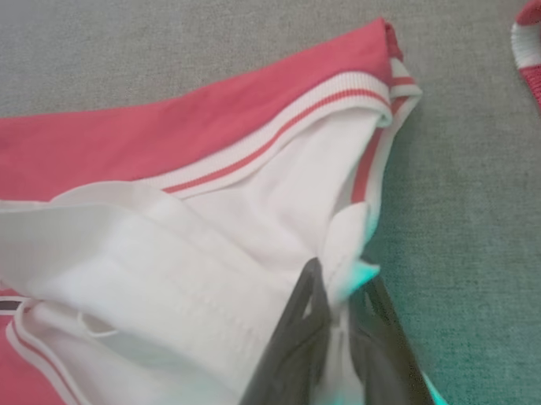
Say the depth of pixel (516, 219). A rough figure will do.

13 centimeters

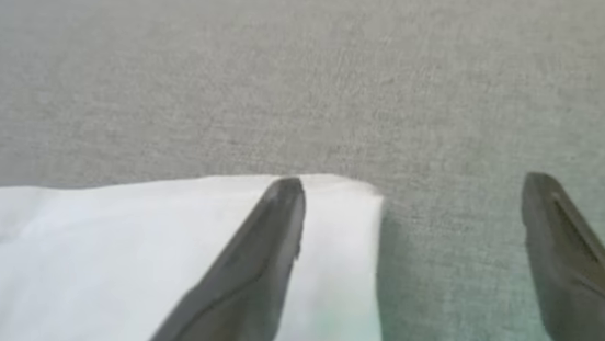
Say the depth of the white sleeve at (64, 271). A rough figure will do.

15 centimeters

